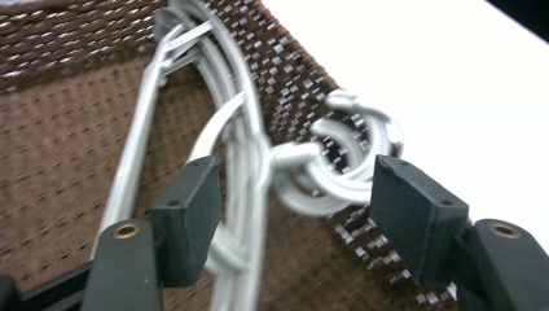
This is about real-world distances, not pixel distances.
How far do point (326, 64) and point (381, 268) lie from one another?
0.878 ft

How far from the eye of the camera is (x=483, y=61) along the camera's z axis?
472mm

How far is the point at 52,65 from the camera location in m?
0.274

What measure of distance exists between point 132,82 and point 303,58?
0.192m

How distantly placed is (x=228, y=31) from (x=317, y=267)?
0.722 feet

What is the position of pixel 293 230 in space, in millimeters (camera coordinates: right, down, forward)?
(16, 64, 243)

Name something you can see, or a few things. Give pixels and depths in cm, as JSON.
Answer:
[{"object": "wicker basket", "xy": [58, 156], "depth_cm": 23.6}]

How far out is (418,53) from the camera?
44.4 centimetres

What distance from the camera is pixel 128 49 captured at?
30.8cm

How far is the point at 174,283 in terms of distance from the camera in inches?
2.83

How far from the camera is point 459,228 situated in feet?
0.231

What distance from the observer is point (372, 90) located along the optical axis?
1.224ft

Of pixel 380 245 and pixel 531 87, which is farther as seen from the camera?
pixel 531 87

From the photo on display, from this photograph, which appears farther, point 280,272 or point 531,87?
point 531,87

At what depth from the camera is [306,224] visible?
24.8 cm

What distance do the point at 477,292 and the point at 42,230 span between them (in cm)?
26.3

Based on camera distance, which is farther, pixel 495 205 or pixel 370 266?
pixel 495 205

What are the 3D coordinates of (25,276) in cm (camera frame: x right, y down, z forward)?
(-17.1, 8.3, 19.1)
